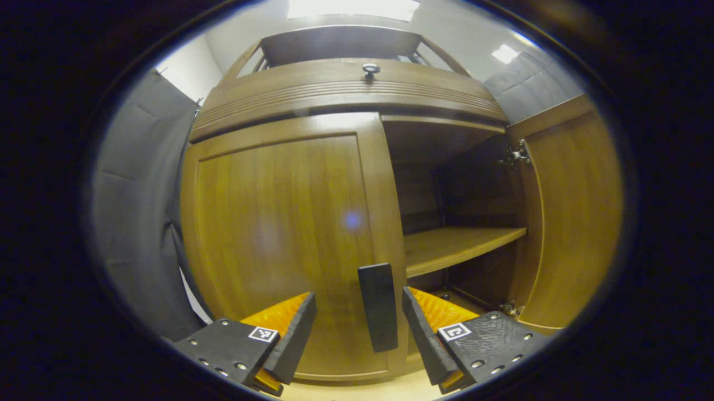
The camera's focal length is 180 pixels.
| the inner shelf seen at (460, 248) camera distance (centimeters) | 25 |
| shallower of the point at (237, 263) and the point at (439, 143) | point at (237, 263) |
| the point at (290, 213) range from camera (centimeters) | 17 |
